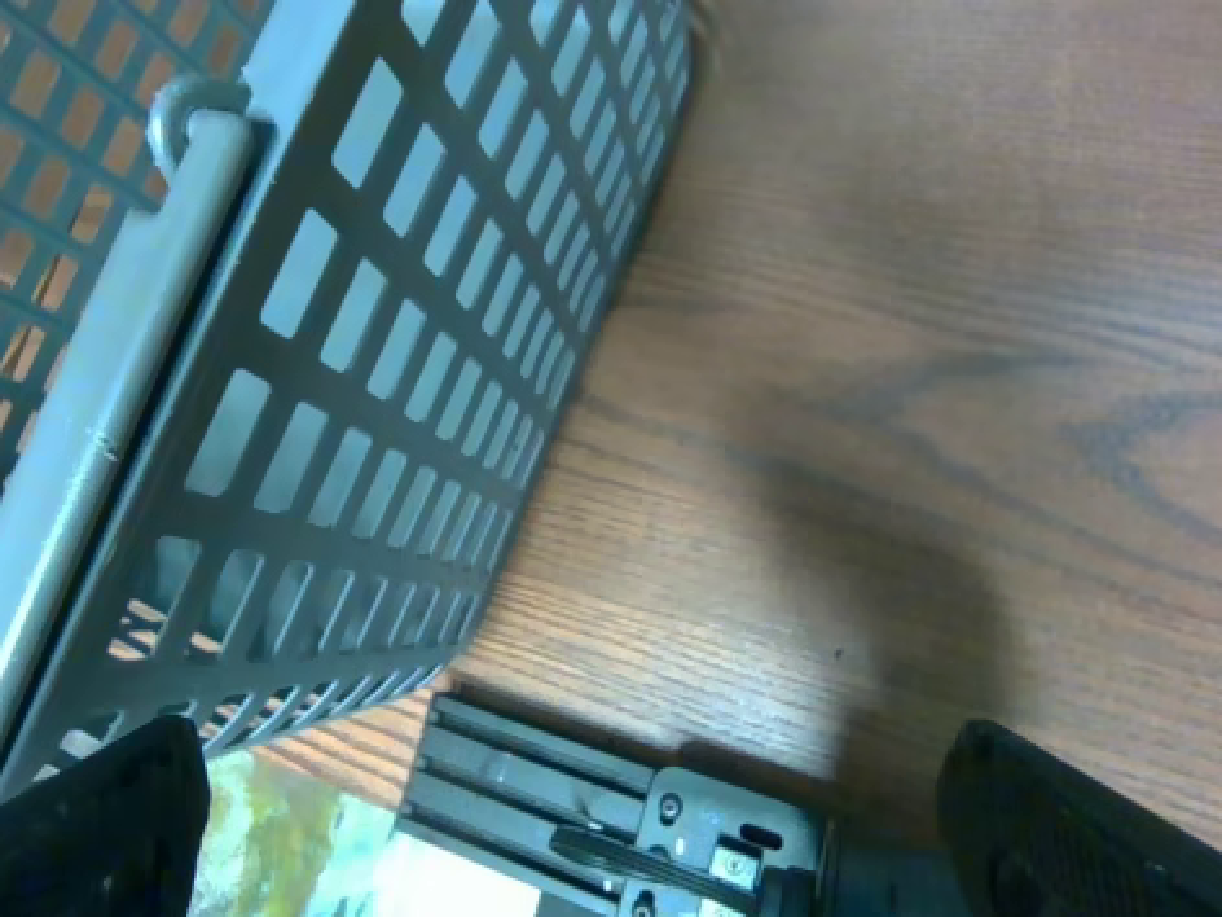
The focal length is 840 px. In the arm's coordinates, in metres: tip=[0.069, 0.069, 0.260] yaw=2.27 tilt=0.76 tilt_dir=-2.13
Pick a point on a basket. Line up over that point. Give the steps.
Basket: at (239, 457)
Where the gripper would land: (749, 715)
Gap right in the picture ≈ -0.070 m
Gap up in the picture ≈ 0.050 m
Picture right, in the arm's axes = (cos(yaw), sin(yaw)) = (cos(2.27), sin(2.27)) = (-0.644, 0.765)
Picture up, in the arm's axes = (-sin(yaw), cos(yaw)) = (-0.765, -0.644)
Move = gap right * picture right + gap up * picture up = -0.070 * (-0.644, 0.765) + 0.050 * (-0.765, -0.644) = (0.007, -0.086) m
New position = tip + move = (0.069, 0.069) + (0.007, -0.086) = (0.076, -0.017) m
Distance to move = sqrt(0.007^2 + (-0.086)^2) = 0.086 m
Lined up before the move (within 0.02 m)? 0.086 >= 0.02, so no
